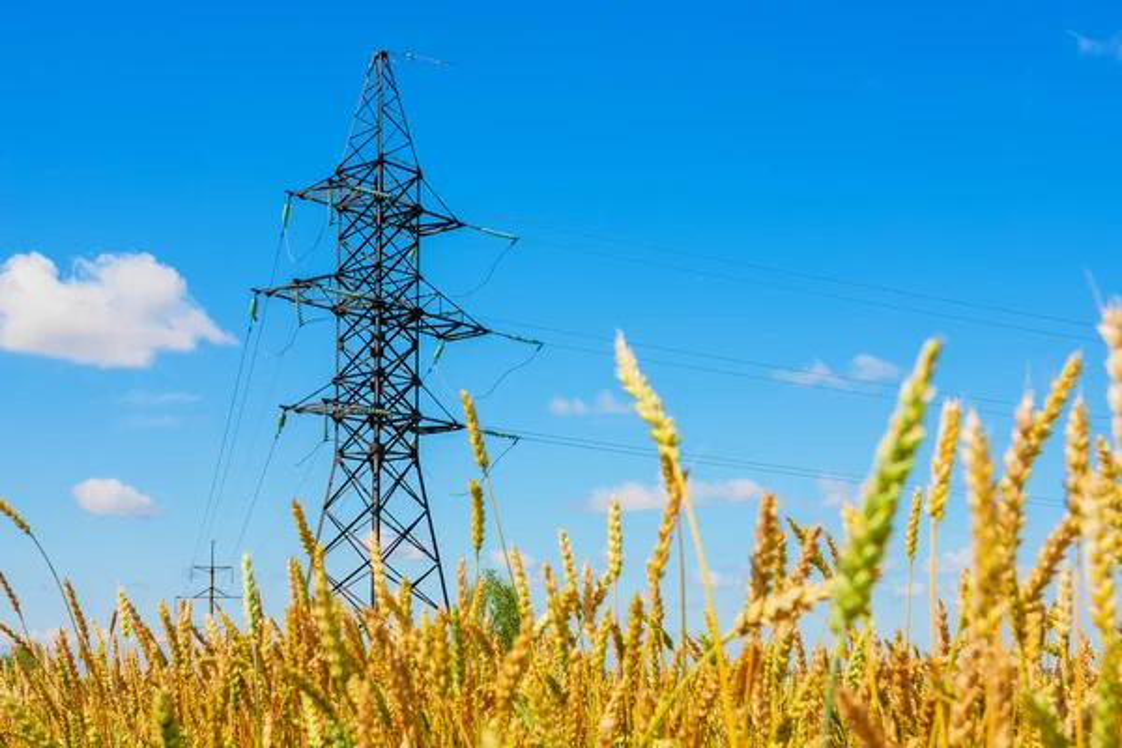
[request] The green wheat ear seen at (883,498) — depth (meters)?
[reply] I'd say 0.491m.
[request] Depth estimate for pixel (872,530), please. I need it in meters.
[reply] 0.493m, roughly.
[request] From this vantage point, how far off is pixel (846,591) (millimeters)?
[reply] I'd say 501mm.
